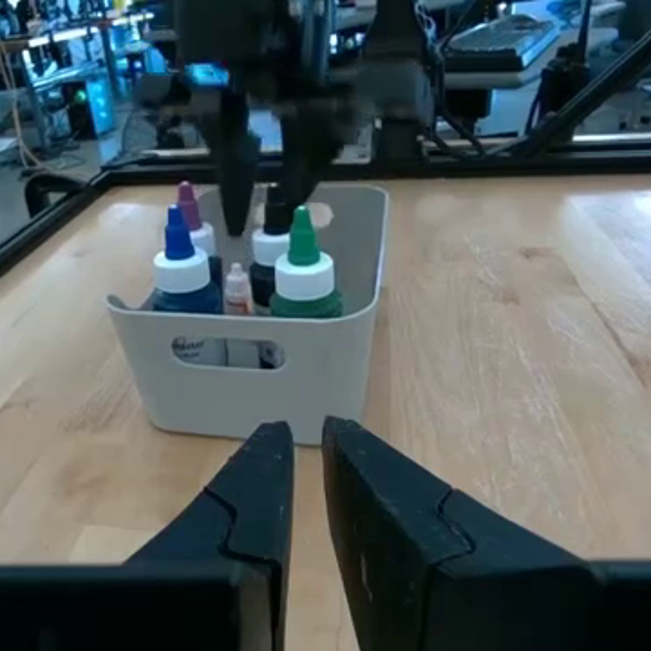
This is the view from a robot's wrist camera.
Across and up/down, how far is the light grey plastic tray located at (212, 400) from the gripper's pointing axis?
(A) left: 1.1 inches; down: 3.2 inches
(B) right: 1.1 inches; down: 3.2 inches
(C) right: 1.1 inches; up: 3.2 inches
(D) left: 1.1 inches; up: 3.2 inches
(A) left: 1.1 inches; down: 3.2 inches
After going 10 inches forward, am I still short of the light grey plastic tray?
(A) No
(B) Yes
(A) No
